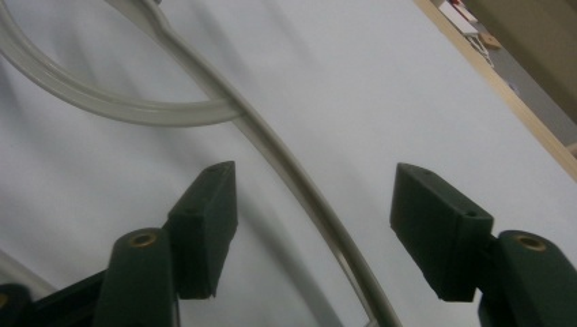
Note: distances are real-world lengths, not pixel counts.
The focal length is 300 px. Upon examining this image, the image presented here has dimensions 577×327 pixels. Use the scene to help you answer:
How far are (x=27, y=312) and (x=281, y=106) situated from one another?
15.2cm

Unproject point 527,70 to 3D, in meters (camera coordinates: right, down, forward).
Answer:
(1.031, -0.401, 1.265)

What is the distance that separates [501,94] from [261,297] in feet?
1.19

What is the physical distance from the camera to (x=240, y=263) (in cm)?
13.3

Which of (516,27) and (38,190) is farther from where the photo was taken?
(516,27)

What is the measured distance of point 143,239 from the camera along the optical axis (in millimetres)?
62

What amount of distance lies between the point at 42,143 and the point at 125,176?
36 millimetres

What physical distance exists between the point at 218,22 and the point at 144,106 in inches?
3.76

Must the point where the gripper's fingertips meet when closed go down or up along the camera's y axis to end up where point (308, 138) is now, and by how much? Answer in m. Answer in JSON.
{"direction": "up", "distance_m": 0.022}

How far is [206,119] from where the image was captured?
0.507ft

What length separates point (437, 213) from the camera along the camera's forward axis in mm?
79

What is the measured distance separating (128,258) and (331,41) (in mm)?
224

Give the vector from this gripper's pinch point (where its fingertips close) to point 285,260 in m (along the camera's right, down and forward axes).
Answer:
(-0.010, 0.040, 0.028)

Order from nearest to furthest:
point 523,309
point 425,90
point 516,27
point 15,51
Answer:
point 523,309 < point 15,51 < point 425,90 < point 516,27

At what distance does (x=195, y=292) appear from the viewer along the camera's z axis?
68 millimetres

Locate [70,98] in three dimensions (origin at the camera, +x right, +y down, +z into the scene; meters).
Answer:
(-0.090, -0.026, 0.121)

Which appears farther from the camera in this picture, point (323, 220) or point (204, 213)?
point (323, 220)

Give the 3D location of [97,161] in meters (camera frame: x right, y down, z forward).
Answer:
(-0.084, -0.001, 0.129)

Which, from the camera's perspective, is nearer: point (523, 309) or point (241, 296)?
point (523, 309)

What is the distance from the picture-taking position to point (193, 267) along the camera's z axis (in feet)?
0.22

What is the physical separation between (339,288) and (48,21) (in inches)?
7.86

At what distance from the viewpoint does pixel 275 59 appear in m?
0.20

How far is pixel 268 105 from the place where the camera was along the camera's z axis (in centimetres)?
18.1

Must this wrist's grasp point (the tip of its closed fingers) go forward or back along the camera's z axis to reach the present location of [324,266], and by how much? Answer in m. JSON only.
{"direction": "forward", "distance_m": 0.026}

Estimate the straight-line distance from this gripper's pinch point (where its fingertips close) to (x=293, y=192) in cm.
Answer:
4.8

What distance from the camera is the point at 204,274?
0.07m

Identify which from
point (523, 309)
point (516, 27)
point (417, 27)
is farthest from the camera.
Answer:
point (516, 27)
